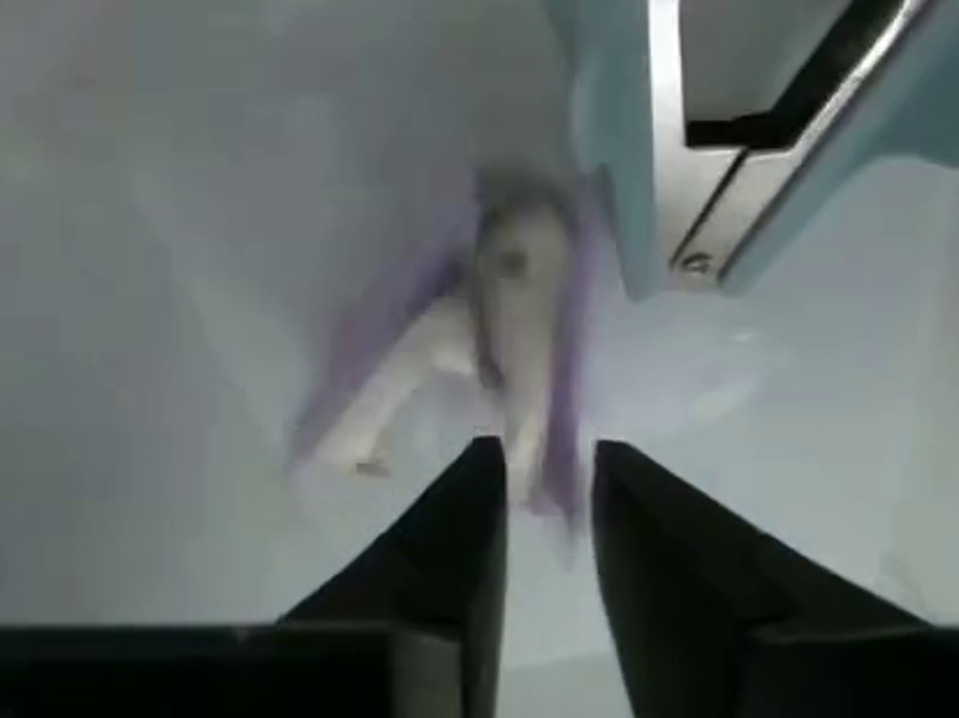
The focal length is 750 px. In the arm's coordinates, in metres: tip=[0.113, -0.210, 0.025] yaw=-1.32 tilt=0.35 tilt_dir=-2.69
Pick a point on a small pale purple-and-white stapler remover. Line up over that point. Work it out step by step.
Small pale purple-and-white stapler remover: at (469, 348)
Going straight down, the gripper lands at: (522, 350)
Offset right in the picture ≈ -0.010 m
Offset up in the picture ≈ -0.002 m
Picture right, in the arm's axes = (cos(yaw), sin(yaw)) = (cos(-1.32), sin(-1.32)) = (0.248, -0.969)
Picture up, in the arm's axes = (-sin(yaw), cos(yaw)) = (0.969, 0.248)
Move = offset right × picture right + offset up × picture up = -0.010 × (0.248, -0.969) + (-0.002) × (0.969, 0.248) = (-0.004, 0.009) m
Target = tip + move = (0.113, -0.210) + (-0.004, 0.009) = (0.109, -0.201) m
Distance to move = √((-0.004)² + 0.009²) = 0.010 m
Lined up before moving (within 0.02 m)? 0.010 < 0.02, so yes
